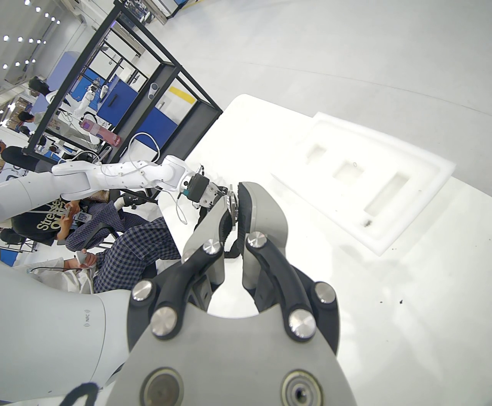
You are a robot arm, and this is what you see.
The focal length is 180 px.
Operator: Is the breadth of the foam tray smaller than 10 centimetres?
Robot: nope
Operator: How much does the foam tray measure along its longest side (centimetres)? No need to be exact. Use a full sentence.
Robot: At full length, the foam tray measures close to 30 centimetres.
Operator: How far does the camera sit from the small metal key (centimetres)? No need to be exact. Use a full sentence.
Robot: The small metal key appears at a camera distance of 12 centimetres.
Operator: Next, the distance between the small metal key at (232, 205) and the foam tray at (369, 180). In centimetres, please. No need to be exact. Use a full sentence.
Robot: In the real scene, the small metal key and the foam tray are separated by 36 centimetres, point to point.
